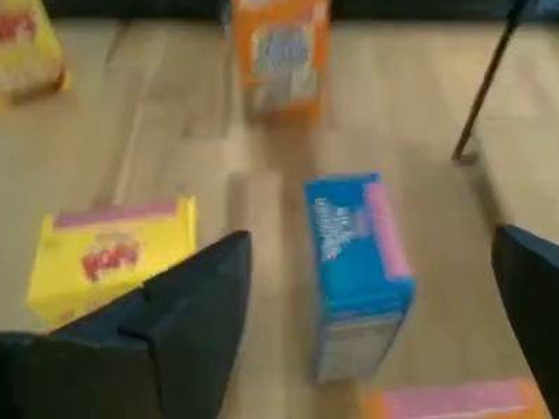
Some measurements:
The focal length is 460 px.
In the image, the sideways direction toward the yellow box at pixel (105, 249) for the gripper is left.
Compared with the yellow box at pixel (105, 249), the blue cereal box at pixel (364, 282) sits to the right in the photo.
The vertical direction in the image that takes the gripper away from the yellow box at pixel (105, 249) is up.
